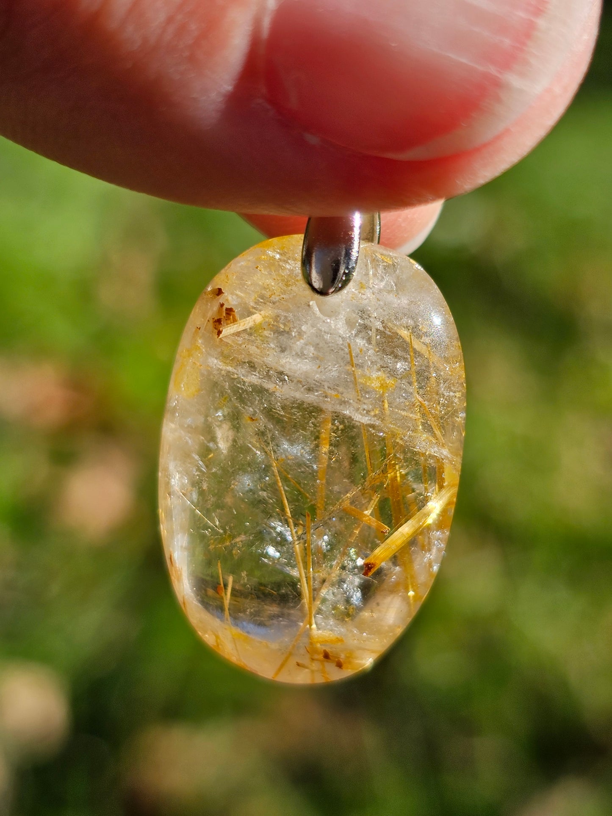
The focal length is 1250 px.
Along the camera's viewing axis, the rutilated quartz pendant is 6.3cm out.
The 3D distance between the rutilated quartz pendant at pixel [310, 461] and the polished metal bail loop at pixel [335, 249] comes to 1.1cm.
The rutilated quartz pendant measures 1.5cm across.
